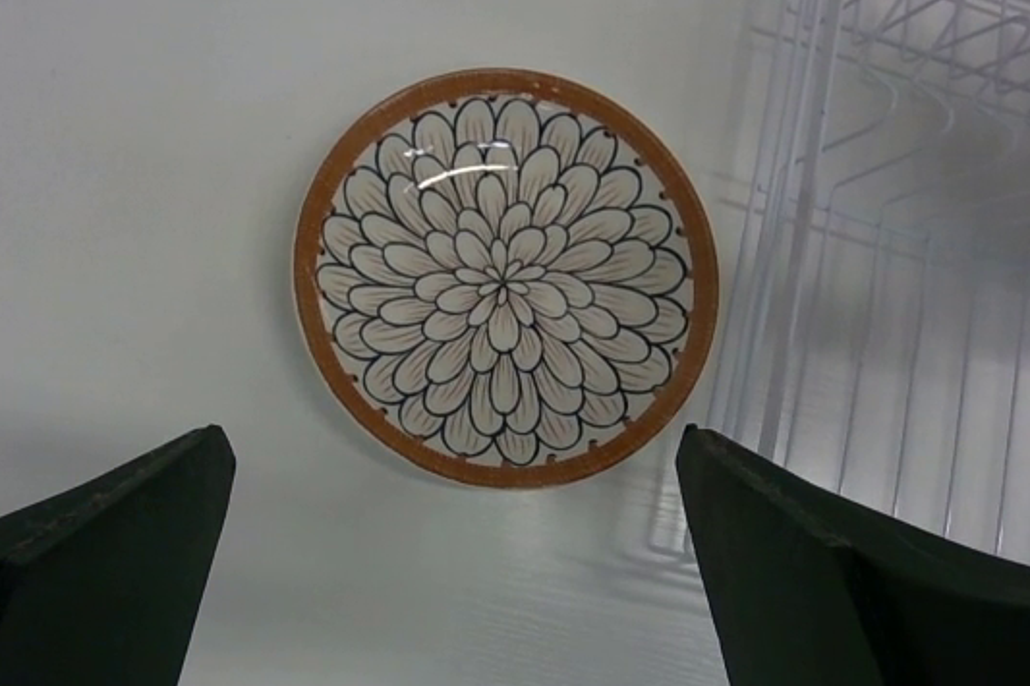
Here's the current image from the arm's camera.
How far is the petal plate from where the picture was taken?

The petal plate appears at a camera distance of 38.5 centimetres.

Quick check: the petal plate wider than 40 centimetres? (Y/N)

N

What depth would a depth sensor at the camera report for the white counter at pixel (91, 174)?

The distance from the camera to the white counter is 37.1 centimetres.

